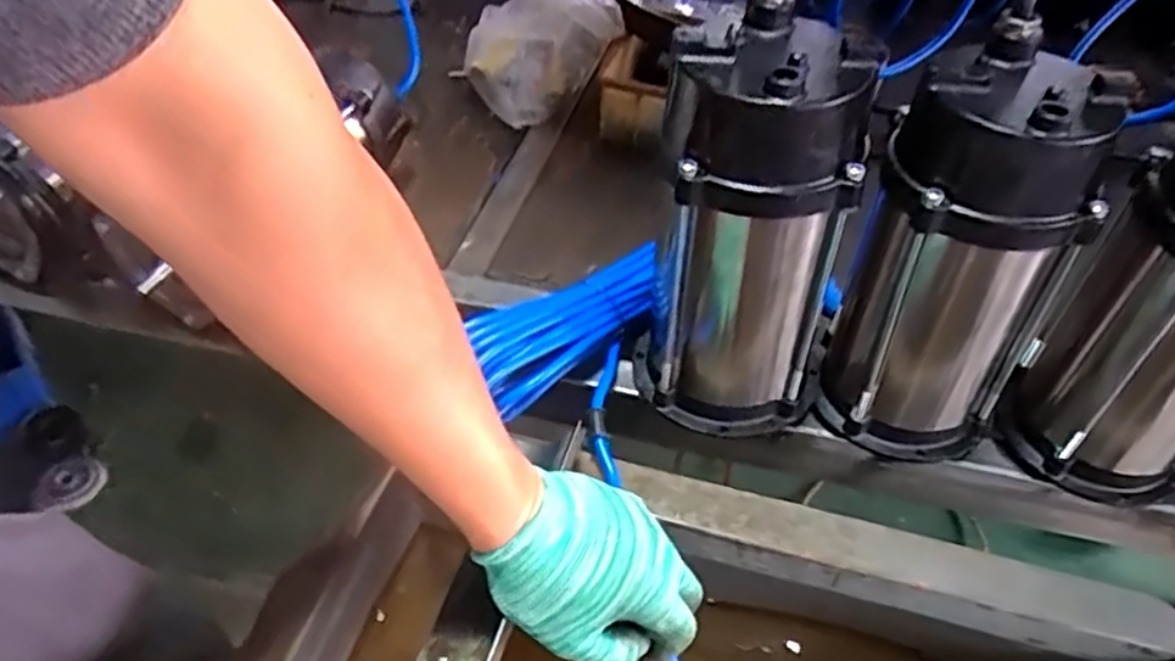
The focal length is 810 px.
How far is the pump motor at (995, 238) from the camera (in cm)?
52.9
